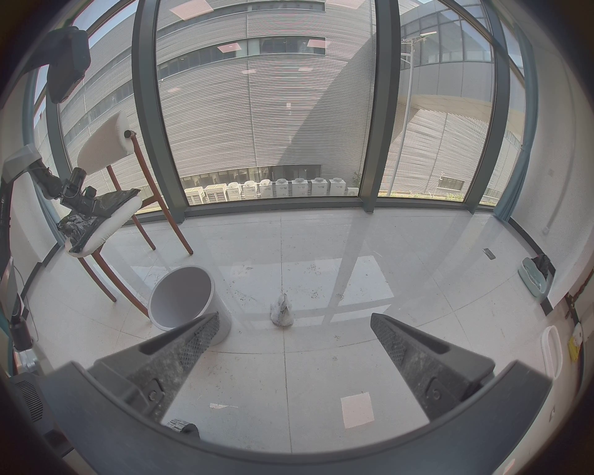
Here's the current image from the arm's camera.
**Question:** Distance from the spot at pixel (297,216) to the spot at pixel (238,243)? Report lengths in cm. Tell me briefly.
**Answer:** Just about 44.4cm.

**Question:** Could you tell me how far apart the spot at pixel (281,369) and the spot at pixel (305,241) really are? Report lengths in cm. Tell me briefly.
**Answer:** Around 64.9cm, point to point.

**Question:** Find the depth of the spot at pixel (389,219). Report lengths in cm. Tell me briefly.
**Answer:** 108.7cm from the camera.

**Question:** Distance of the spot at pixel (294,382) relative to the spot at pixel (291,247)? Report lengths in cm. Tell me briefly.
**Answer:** Roughly 64.1cm in a straight line.

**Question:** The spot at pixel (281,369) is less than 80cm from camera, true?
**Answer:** Yep.

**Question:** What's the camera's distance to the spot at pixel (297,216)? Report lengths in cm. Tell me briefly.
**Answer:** 111.5cm from the camera.

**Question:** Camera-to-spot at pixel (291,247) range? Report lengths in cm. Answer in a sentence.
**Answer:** Its depth is about 89.1cm.

